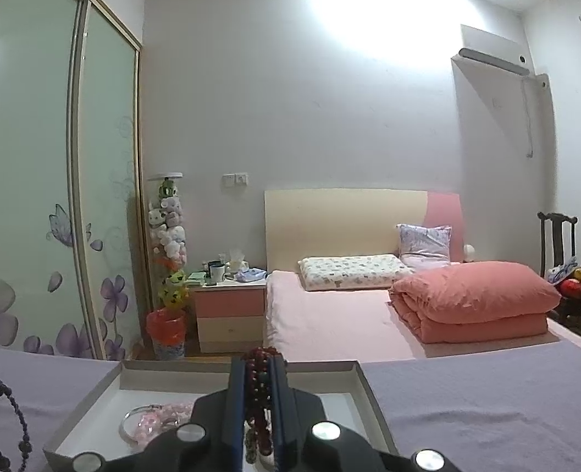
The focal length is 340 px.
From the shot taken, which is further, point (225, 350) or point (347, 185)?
point (347, 185)

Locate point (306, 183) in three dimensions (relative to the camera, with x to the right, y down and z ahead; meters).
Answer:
(0.116, -0.365, 2.327)

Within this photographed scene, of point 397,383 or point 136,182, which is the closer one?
point 397,383

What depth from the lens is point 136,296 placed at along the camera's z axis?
2.088 meters

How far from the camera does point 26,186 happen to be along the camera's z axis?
1028mm

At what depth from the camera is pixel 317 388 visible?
39.5 cm

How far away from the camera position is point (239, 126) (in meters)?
2.269

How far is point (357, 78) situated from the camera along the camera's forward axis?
7.477 ft

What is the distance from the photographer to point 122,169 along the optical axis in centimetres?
195.9

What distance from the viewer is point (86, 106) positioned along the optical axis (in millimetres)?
1456

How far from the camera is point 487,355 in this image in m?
0.463

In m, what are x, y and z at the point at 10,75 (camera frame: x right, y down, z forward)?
(-1.019, -0.673, 0.840)

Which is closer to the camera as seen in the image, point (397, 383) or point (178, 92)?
point (397, 383)

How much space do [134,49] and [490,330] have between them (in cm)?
275.9

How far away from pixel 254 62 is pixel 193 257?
1.491m

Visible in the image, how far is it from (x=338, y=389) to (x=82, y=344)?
149.1 cm

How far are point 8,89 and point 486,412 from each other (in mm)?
1592

